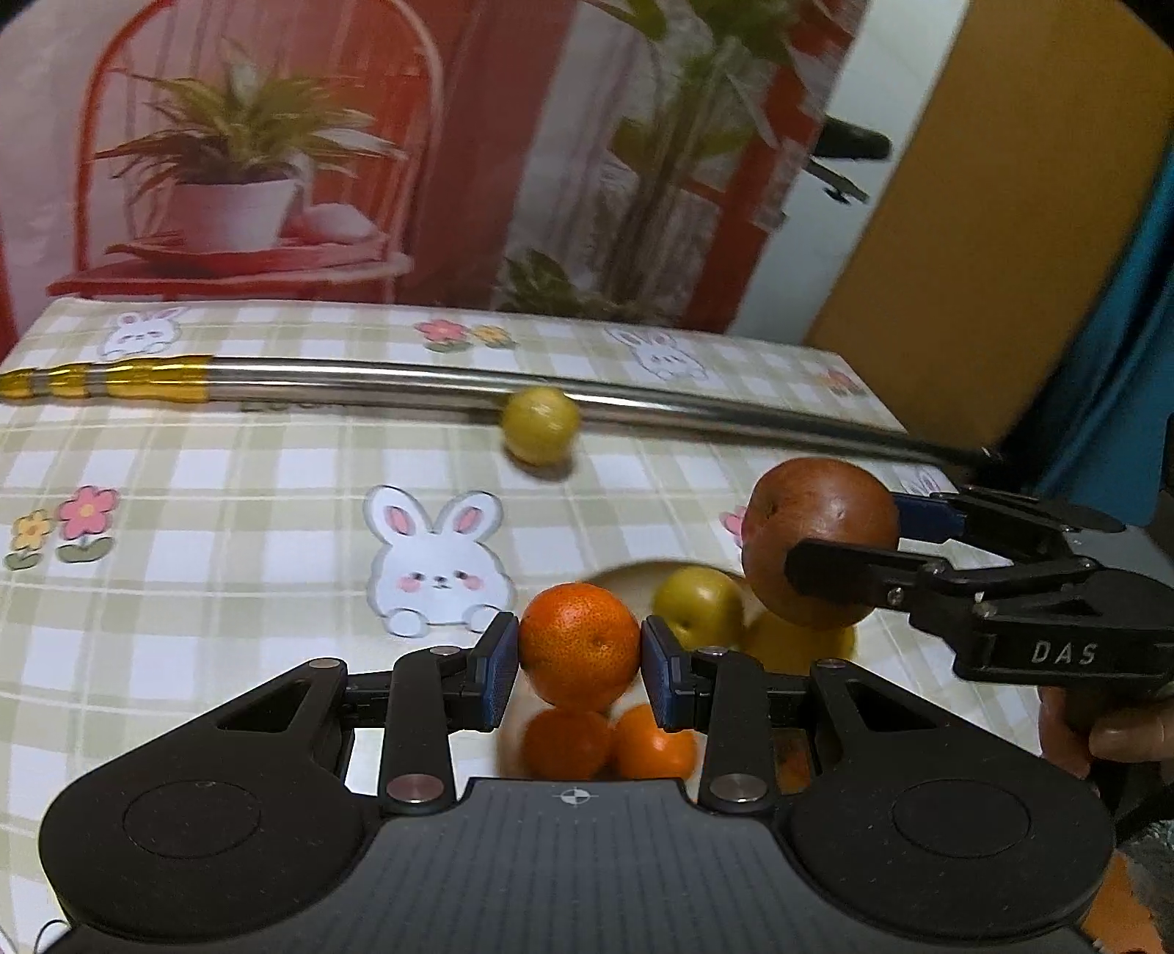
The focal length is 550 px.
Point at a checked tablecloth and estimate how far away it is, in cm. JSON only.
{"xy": [219, 514], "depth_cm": 24.6}
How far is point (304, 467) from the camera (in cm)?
28.6
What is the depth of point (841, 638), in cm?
21.6
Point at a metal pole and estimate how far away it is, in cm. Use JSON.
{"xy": [367, 380], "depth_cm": 32.1}
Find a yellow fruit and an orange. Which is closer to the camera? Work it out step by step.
Yellow fruit: at (540, 425), depth ≈ 32.0 cm
Orange: at (580, 643), depth ≈ 14.3 cm
Depths: 14.3 < 32.0
Closer: orange
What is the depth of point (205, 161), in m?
0.396
